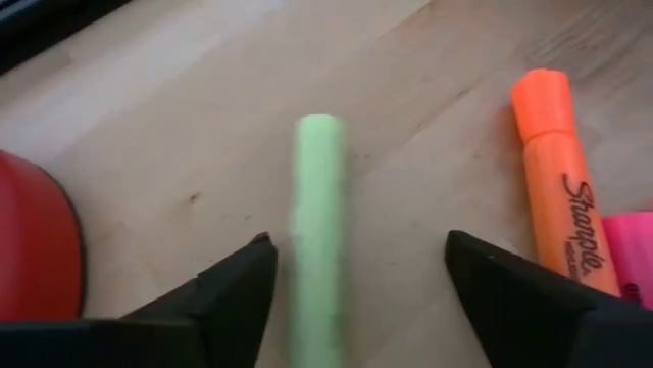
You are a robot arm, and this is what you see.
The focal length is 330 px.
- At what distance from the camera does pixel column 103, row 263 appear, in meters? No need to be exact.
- Close to 0.11 meters.
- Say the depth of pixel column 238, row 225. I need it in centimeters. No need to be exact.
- 10 centimeters or so.
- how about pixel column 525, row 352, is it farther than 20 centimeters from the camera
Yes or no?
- No.
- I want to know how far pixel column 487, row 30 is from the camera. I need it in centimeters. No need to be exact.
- It's about 11 centimeters away.
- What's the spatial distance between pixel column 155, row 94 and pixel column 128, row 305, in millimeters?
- Straight line: 74 millimeters.
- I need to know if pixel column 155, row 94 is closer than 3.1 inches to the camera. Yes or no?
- No.
